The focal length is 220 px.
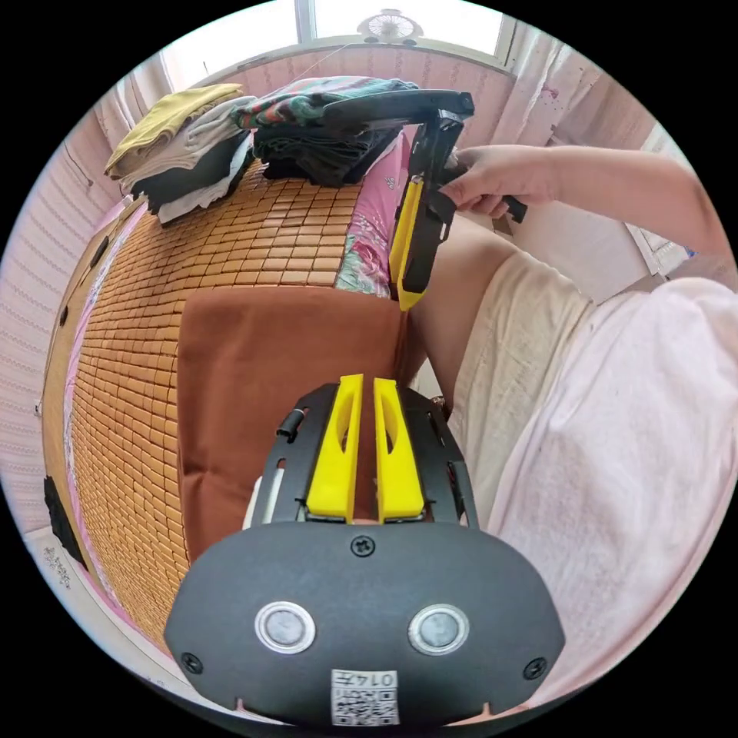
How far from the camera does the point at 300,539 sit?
4.5 cm

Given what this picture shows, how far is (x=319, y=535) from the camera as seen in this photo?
47mm

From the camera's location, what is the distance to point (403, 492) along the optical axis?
64 mm

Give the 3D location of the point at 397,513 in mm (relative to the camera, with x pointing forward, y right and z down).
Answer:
(59, 8, 42)

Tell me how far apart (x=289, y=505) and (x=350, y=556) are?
0.026 meters

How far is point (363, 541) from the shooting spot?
1.86 inches

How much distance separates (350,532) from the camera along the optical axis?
1.89 inches

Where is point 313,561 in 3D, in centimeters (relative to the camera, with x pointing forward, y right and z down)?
(4.1, -1.5, 4.6)

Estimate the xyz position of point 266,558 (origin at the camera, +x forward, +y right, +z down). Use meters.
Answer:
(0.039, -0.027, 0.046)

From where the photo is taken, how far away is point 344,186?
411mm

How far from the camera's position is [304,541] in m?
0.045

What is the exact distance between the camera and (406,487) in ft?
0.217

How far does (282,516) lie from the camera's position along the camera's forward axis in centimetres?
5.5
